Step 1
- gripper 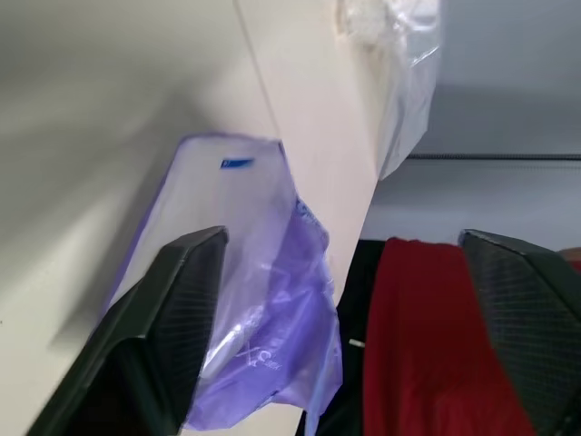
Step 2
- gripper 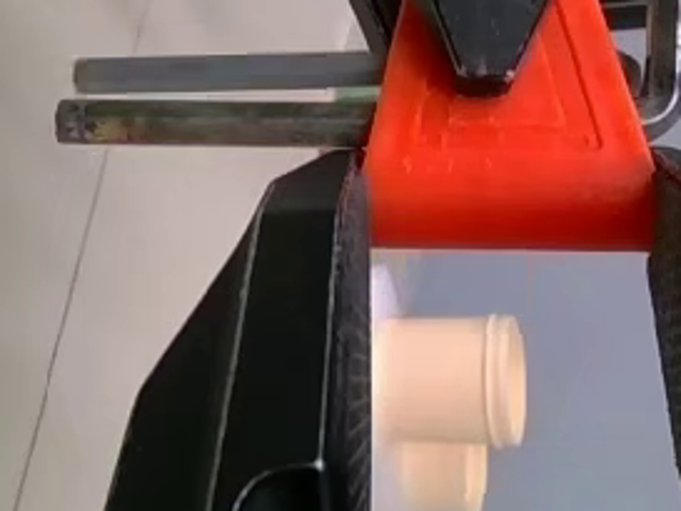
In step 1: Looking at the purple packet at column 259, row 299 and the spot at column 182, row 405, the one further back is the purple packet at column 259, row 299.
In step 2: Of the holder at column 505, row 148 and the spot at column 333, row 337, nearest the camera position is the spot at column 333, row 337.
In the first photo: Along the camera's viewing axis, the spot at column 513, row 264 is three inches out.
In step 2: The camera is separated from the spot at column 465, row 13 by four inches.
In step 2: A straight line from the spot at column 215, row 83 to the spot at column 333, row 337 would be two inches long.
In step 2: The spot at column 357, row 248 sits three inches from the camera.
